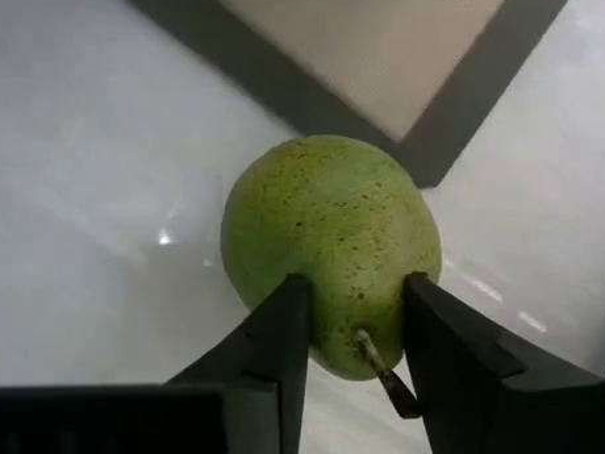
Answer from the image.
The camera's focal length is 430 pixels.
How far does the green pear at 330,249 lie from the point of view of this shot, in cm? I'd say 10.5 centimetres.
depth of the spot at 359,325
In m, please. It's 0.099 metres away.
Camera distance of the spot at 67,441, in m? Roughly 0.037 metres.
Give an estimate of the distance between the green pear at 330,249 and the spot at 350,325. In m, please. Roughly 0.019 metres.
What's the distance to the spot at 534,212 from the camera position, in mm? Somewhere near 198 millimetres.
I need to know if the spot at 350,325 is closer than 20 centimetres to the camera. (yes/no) Yes.
